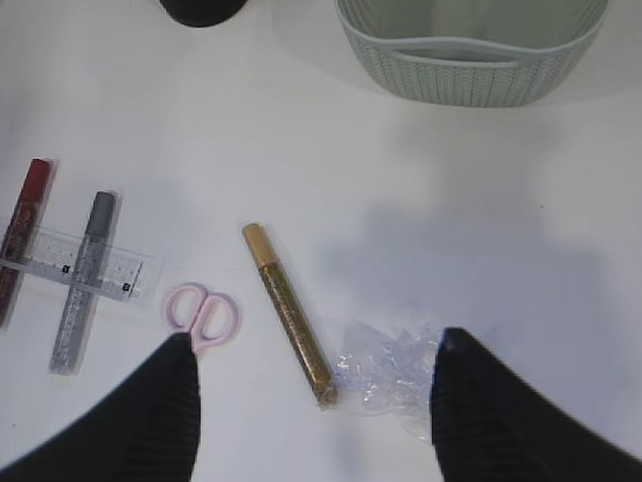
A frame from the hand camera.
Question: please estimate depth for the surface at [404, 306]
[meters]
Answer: 0.364 meters.

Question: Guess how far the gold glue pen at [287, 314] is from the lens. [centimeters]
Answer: 36.7 centimeters.

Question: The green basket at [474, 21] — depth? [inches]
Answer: 15.7 inches.

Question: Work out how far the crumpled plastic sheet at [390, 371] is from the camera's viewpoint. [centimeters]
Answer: 35.6 centimeters.

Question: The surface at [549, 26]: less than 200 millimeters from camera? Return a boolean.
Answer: False

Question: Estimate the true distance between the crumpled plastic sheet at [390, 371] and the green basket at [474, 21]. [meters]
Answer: 0.246 meters.

